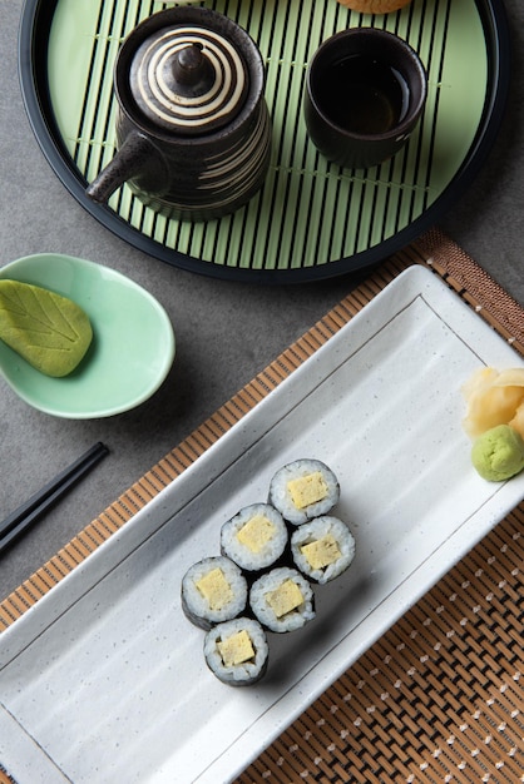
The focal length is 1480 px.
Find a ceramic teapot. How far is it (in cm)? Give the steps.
Position in the image: (189, 117)
Edges: (184, 219), (194, 9)
Size in the image = √((194 - 184)² + (219 - 9)²) = 210 px
True size ≈ 10.6 cm
Depth = focal length · true size / size in the image = 1480 · 10.6 / 210 = 74.7 cm
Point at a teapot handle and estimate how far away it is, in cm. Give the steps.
Position in the image: (131, 168)
Edges: (87, 194), (158, 150)
Size in the image = √((158 - 87)² + (194 - 150)²) = 84 px
True size ≈ 4.2 cm
Depth = focal length · true size / size in the image = 1480 · 4.2 / 84 = 74.0 cm
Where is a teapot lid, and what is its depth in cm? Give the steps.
Position in the image: (188, 79)
Edges: (132, 61), (245, 97)
Size in the image = √((245 - 132)² + (97 - 61)²) = 119 px
True size ≈ 5.9 cm
Depth = focal length · true size / size in the image = 1480 · 5.9 / 119 = 73.4 cm
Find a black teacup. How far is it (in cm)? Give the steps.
Position in the image: (362, 97)
Edges: (345, 165), (380, 30)
Size in the image = √((380 - 345)² + (165 - 30)²) = 139 px
True size ≈ 7.7 cm
Depth = focal length · true size / size in the image = 1480 · 7.7 / 139 = 82.0 cm
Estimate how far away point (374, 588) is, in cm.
84.0
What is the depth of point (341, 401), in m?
0.856
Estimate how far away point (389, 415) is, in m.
0.857
